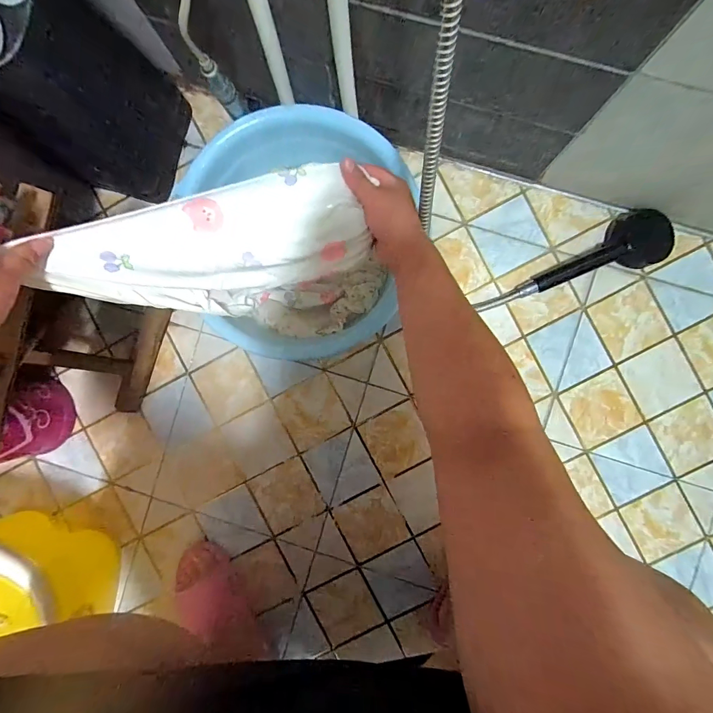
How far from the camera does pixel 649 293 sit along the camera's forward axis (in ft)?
1.967

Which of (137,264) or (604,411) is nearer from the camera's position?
(137,264)

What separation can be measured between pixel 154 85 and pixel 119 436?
56.5cm

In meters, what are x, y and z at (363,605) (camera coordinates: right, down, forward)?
(0.013, 0.426, 0.635)

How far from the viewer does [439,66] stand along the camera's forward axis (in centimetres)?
27.1

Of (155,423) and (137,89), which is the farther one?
(155,423)

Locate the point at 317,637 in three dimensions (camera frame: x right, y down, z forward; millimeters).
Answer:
(-66, 480, 633)

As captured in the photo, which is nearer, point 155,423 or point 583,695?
point 583,695

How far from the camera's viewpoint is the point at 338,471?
2.075 feet

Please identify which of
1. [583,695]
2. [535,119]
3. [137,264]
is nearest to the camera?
[583,695]

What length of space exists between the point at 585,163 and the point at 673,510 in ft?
1.860

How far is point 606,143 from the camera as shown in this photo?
47.2cm

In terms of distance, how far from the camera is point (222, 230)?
0.390 m

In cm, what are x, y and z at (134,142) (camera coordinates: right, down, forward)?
(-34.8, -33.6, 58.1)

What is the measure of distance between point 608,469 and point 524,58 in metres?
0.604

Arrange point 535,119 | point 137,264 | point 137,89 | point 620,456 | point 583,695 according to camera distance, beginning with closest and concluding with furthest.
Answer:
point 583,695
point 137,264
point 535,119
point 137,89
point 620,456

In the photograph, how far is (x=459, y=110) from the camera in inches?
18.99

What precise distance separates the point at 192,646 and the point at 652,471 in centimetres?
71.2

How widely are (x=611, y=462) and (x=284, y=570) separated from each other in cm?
58.3

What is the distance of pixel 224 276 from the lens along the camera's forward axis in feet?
1.404

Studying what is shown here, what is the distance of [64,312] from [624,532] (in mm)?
1013

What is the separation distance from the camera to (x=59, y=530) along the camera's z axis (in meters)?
0.658

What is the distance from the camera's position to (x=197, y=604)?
630 millimetres
